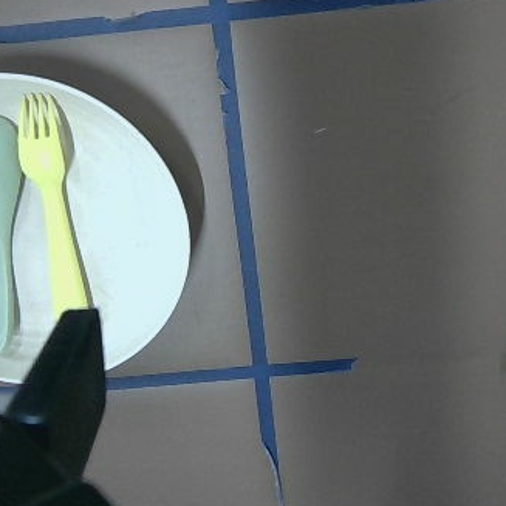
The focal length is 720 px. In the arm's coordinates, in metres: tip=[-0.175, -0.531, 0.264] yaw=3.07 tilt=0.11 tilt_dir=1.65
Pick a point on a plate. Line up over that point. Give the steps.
Plate: pixel (132, 229)
Where the gripper would land: (287, 73)
Gap right in the picture ≈ -0.095 m
Gap up in the picture ≈ -0.095 m
Picture right, in the arm's axes = (cos(yaw), sin(yaw)) = (cos(3.07), sin(3.07)) = (-0.997, 0.072)
Picture up, in the arm's axes = (-sin(yaw), cos(yaw)) = (-0.072, -0.997)
Move = gap right * picture right + gap up * picture up = -0.095 * (-0.997, 0.072) + (-0.095) * (-0.072, -0.997) = (0.102, 0.088) m
Goal = tip + move = (-0.175, -0.531) + (0.102, 0.088) = (-0.073, -0.443) m
Distance to move = sqrt(0.102^2 + 0.088^2) = 0.135 m
Lined up already (within 0.02 m)? 0.135 >= 0.02, so no
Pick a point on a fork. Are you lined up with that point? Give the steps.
Fork: pixel (56, 215)
Where the gripper would land: (287, 73)
Gap right in the picture ≈ -0.138 m
Gap up in the picture ≈ -0.081 m
Picture right, in the arm's axes = (cos(yaw), sin(yaw)) = (cos(3.07), sin(3.07)) = (-0.997, 0.072)
Picture up, in the arm's axes = (-sin(yaw), cos(yaw)) = (-0.072, -0.997)
Move = gap right * picture right + gap up * picture up = -0.138 * (-0.997, 0.072) + (-0.081) * (-0.072, -0.997) = (0.143, 0.071) m
Goal = tip + move = (-0.175, -0.531) + (0.143, 0.071) = (-0.032, -0.460) m
Distance to move = sqrt(0.143^2 + 0.071^2) = 0.160 m
Lined up (within 0.02 m)? 0.160 >= 0.02, so no
